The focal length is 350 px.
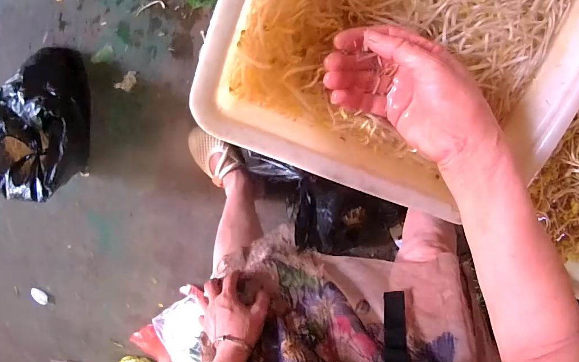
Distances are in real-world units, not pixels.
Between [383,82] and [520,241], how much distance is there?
0.17 m

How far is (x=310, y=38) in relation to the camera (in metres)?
0.27

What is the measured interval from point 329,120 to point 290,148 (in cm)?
5.4

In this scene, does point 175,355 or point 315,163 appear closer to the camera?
point 315,163

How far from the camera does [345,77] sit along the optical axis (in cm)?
27.7

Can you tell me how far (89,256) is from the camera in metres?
1.11

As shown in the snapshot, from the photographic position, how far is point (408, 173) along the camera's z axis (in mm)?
325

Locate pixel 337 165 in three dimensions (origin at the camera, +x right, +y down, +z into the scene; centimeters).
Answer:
(3.9, -1.3, 28.4)

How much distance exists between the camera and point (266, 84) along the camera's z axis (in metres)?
0.29

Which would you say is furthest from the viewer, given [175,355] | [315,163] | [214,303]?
[175,355]

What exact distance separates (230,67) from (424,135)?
16.7 cm

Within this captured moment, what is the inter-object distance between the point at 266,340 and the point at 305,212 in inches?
10.21

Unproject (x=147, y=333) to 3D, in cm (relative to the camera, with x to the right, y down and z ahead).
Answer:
(-56.7, 58.0, 120.0)

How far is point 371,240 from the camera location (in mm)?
1050

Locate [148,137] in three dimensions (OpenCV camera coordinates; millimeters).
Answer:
(-367, -116, 859)

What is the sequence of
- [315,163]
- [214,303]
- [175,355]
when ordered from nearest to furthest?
[315,163] < [214,303] < [175,355]

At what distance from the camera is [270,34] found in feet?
0.89

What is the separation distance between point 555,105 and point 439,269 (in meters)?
0.29

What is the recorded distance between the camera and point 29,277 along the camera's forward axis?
1157 millimetres

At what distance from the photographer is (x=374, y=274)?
54.3 centimetres

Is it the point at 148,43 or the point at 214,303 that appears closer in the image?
the point at 214,303

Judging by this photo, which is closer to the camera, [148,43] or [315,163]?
[315,163]

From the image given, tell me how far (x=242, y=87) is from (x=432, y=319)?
38.9 centimetres
